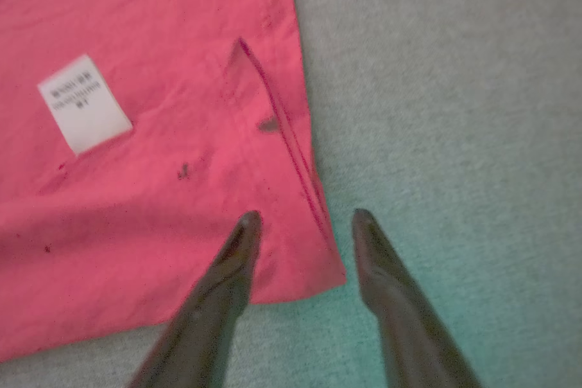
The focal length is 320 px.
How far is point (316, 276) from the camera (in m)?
0.120
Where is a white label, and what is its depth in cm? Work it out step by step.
Location: (90, 119)
Edge pixels: (57, 123), (110, 90)
Apparent size = √((110 − 57)² + (123 − 90)²) = 62 px
True size ≈ 2.9 cm
Depth = focal length × true size ÷ apparent size = 320 × 2.9 ÷ 62 = 15.0 cm
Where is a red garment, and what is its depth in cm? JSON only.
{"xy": [53, 248], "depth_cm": 13.2}
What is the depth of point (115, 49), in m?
0.161
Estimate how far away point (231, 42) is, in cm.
15.0
